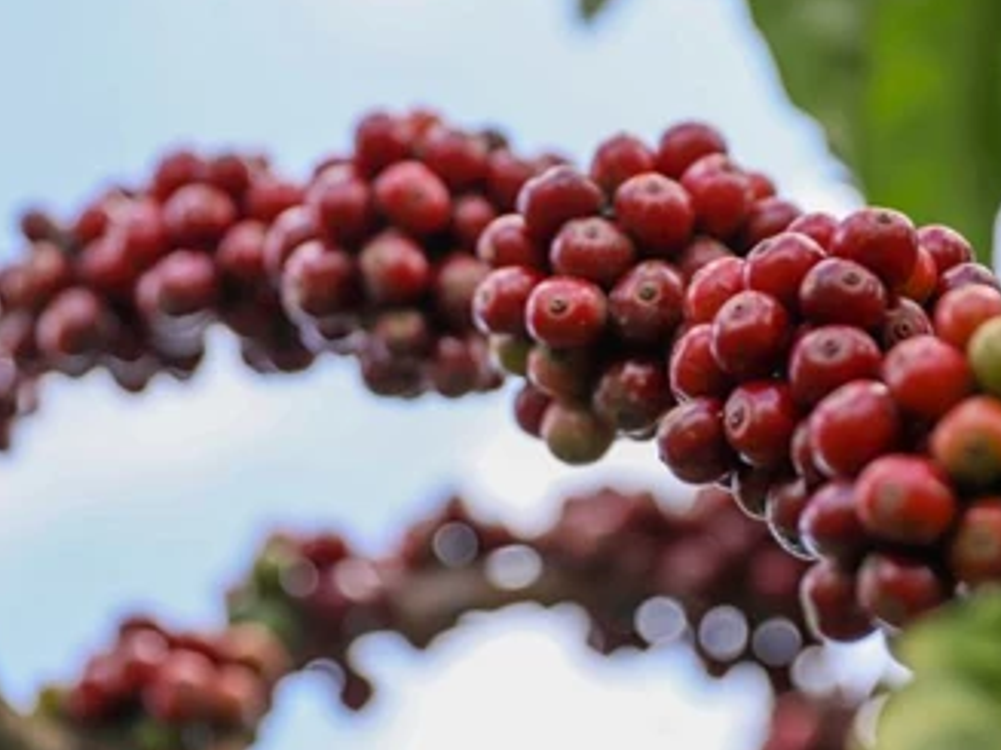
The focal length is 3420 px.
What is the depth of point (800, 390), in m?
0.500
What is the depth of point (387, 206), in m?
0.654
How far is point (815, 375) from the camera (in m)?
0.497
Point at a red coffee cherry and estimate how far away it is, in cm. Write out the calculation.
Position in the image: (904, 500)
Endpoints: (858, 482), (953, 515)
Apparent span = √((953 - 858)² + (515 - 482)²) = 101 px
Real span ≈ 1.4 cm
Depth = focal length · real span / apparent span = 3420 · 1.4 / 101 = 47.4 cm
